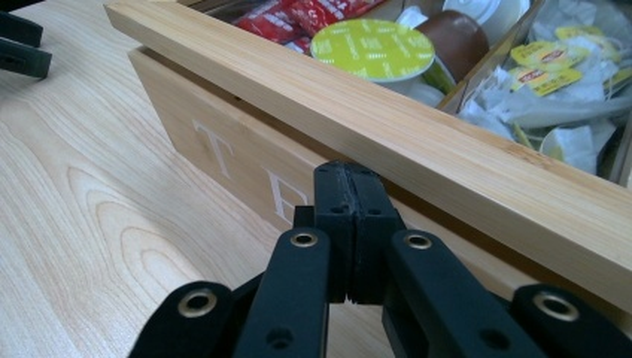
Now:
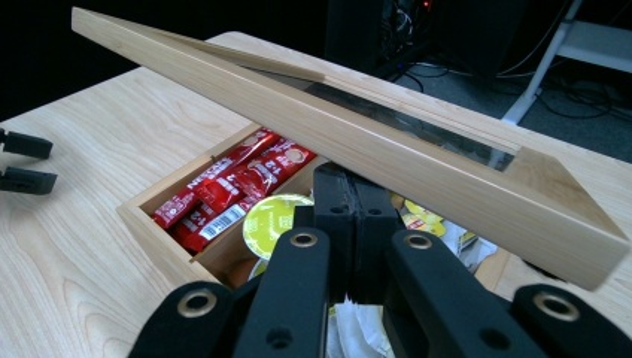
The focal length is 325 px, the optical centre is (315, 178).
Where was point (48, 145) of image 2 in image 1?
[38, 29]
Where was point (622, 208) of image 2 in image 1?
out of view
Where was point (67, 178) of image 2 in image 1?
[65, 68]
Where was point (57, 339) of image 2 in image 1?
[63, 228]
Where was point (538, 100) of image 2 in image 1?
hidden
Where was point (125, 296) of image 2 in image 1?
[144, 183]
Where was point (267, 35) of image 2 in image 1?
out of view
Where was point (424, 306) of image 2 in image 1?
on the gripper
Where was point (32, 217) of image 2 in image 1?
[25, 105]
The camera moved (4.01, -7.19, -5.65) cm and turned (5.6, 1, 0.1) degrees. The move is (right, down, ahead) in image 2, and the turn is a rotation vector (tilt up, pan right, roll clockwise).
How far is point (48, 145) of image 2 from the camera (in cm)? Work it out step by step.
In image 1: (38, 29)
Lens distortion: small
With the camera's turn undone = (38, 29) rotated by (-5.6, -1, -0.1) degrees = (39, 64)
Disparity in y = 64 - 145 = -81 px
Pixels from centre = 64 - 178 = -114 px
Depth = (focal length · move down - pixels from centre · move ahead) / disparity = (325 · (-7.19) - (-114) · (-5.65)) / (-81) = (-2336.75 - 644.1) / (-81) = -2980.85 / (-81) = 36.8 cm
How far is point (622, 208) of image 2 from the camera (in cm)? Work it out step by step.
In image 1: out of view, so can't triangulate
Estimated depth ≈ 31.4 cm
